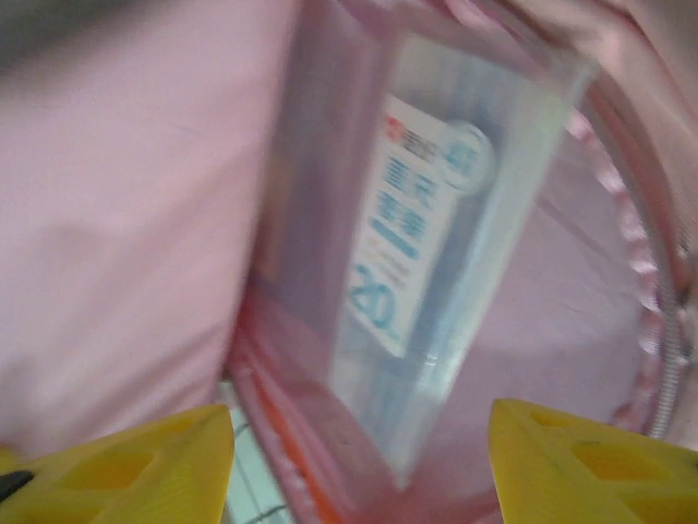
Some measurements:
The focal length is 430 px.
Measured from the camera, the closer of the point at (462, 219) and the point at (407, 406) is the point at (462, 219).
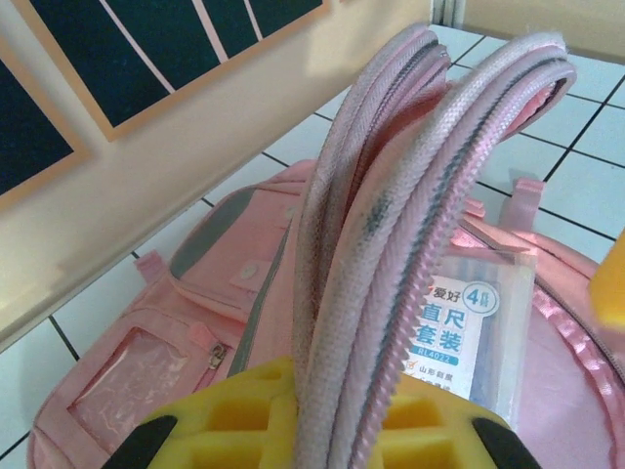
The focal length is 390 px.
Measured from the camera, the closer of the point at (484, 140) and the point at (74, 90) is the point at (484, 140).
